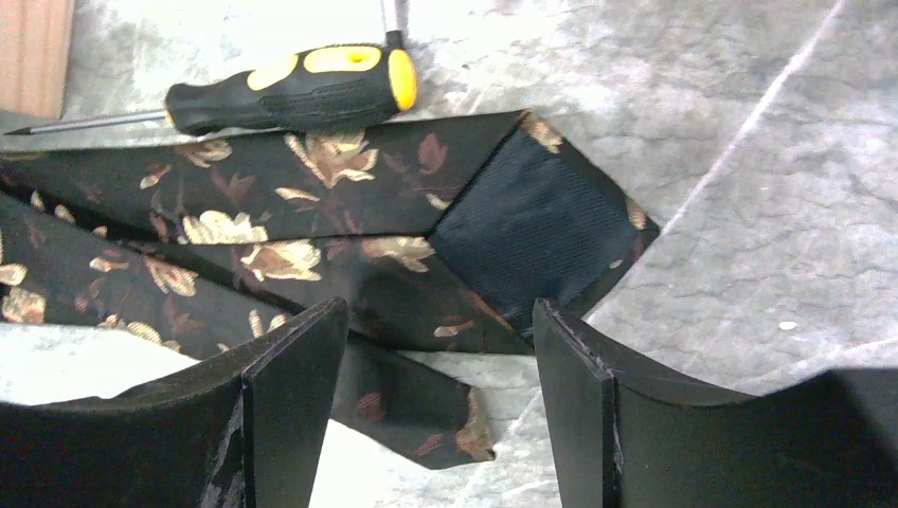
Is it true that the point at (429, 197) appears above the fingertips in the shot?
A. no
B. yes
B
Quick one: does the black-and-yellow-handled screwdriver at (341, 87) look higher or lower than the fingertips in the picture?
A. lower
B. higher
B
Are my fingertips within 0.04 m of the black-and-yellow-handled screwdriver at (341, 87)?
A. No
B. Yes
A
